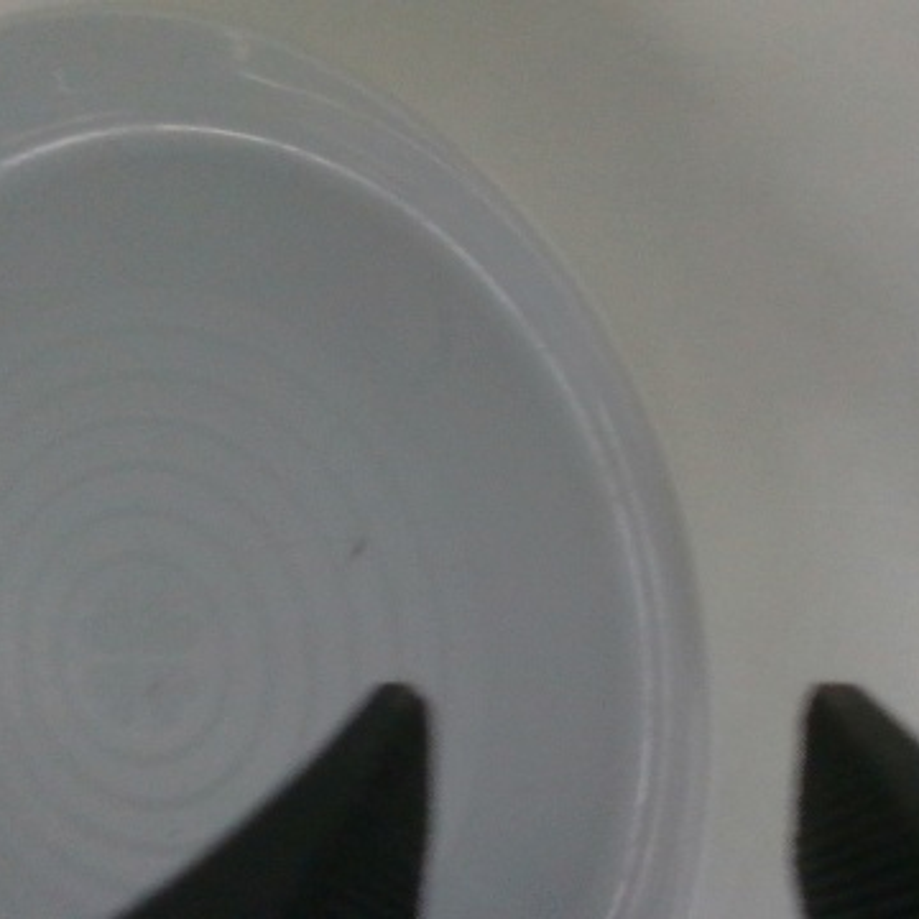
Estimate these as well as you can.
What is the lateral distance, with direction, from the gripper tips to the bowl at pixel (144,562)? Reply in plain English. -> The lateral shift required before the jaws line up with the bowl at pixel (144,562) is 7.3 centimetres to the left.
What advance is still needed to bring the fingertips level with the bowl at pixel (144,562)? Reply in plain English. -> Projected onto the approach axis, the distance from the fingertips to the bowl at pixel (144,562) comes to 6.9 centimetres.
